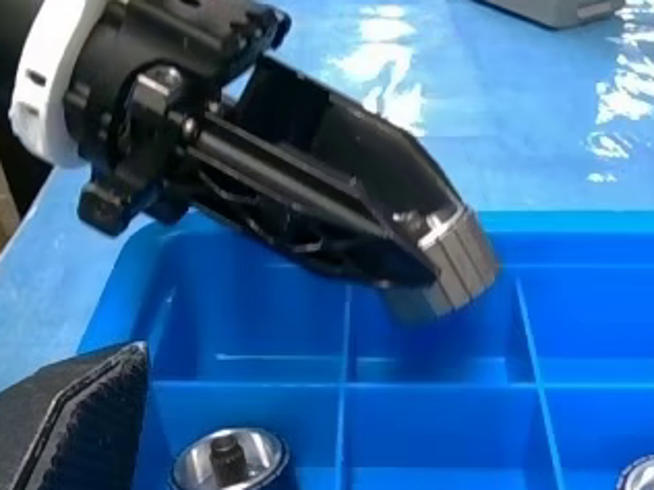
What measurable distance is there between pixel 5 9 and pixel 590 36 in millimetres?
391

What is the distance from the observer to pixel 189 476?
0.659 ft

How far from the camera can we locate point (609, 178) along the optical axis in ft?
1.19

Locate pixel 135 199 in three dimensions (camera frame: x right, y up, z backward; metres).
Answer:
(-0.049, 0.011, -0.208)

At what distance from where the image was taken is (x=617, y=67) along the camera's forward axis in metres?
0.47

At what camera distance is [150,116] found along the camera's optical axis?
0.20m

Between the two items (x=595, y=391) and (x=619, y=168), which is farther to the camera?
(x=619, y=168)

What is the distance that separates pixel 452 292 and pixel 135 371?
0.14 metres

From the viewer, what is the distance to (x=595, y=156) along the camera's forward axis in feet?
1.26

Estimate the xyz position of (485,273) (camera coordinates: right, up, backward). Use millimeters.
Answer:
(43, -8, -224)

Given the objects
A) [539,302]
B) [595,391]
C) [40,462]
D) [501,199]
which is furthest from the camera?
[501,199]

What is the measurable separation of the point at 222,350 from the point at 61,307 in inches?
2.47

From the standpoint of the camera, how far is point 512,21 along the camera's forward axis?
1.784 feet

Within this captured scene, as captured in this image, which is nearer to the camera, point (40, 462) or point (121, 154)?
point (40, 462)

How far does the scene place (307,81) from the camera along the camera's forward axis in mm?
236

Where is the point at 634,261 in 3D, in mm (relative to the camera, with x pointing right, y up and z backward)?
(87, -5, -233)

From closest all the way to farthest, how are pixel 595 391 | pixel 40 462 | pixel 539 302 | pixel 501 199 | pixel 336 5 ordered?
pixel 40 462, pixel 595 391, pixel 539 302, pixel 501 199, pixel 336 5

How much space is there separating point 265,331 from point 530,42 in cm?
32.7

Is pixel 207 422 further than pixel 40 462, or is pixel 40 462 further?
pixel 207 422

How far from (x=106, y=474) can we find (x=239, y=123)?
0.529 ft

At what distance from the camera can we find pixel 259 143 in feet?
0.66

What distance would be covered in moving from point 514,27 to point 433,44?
5.9 cm

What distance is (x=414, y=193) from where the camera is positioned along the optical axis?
0.23 metres
